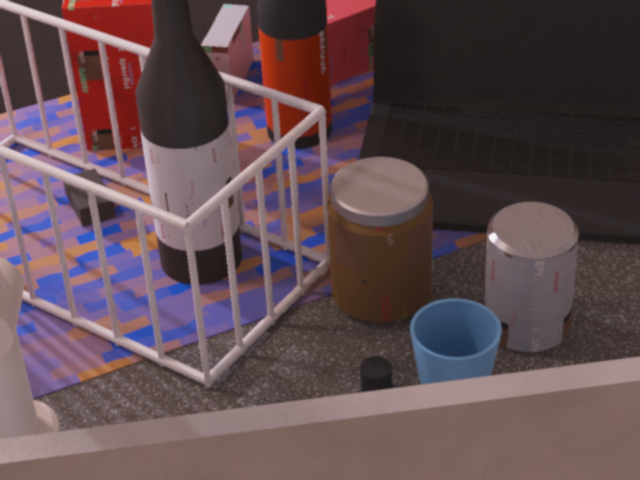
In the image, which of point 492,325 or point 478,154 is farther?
point 478,154

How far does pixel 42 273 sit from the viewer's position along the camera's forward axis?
1.298 m

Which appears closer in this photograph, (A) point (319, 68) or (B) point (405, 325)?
(B) point (405, 325)

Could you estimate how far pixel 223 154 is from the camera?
3.963 feet

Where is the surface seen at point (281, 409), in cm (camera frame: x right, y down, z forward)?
(-2.3, 10.2, 84.5)

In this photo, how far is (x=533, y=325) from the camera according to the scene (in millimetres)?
1164

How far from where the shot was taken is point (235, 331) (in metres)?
1.184

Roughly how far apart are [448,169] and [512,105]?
130 mm

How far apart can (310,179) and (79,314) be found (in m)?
0.280

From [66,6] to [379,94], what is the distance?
34.0 cm

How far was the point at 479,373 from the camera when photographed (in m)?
1.094

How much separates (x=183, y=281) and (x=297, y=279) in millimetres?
108

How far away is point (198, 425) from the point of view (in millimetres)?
837

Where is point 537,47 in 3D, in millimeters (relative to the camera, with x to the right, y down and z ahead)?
(221, -196, 1430)

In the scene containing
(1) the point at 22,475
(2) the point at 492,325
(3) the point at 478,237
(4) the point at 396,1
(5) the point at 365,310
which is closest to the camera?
(1) the point at 22,475

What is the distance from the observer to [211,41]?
1478 millimetres

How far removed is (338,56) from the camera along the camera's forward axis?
151.3cm

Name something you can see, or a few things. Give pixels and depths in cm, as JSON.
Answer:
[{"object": "jar", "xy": [380, 239], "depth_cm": 115.9}, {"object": "laptop", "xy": [513, 107], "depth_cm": 145.8}]
